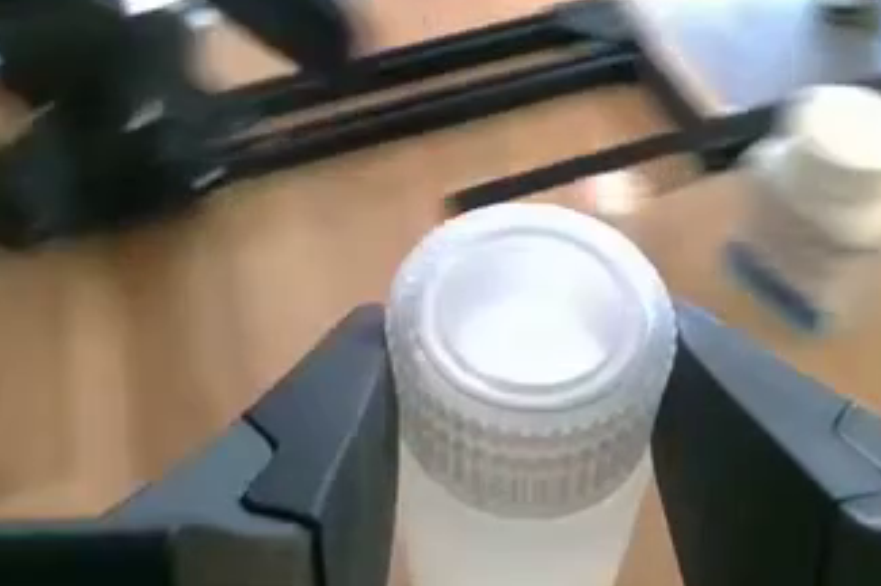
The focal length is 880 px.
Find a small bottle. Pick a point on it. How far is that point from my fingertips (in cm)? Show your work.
Where the fingertips would meet: pixel (527, 338), depth ≈ 10.9 cm
Small bottle: pixel (527, 307), depth ≈ 9.3 cm
Ahead = object depth - fingertip depth = 9.3 - 10.9 = -1.6 cm
Right of the fingertips ≈ -0.1 cm
Down from the fingertips ≈ -0.6 cm
Total distance = sqrt(ahead^2 + right^2 + down^2) = sqrt((-1.6)^2 + (-0.1)^2 + (-0.6)^2) = 1.7 cm
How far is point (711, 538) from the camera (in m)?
0.081
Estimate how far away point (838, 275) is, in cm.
28.6
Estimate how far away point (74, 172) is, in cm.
54.8
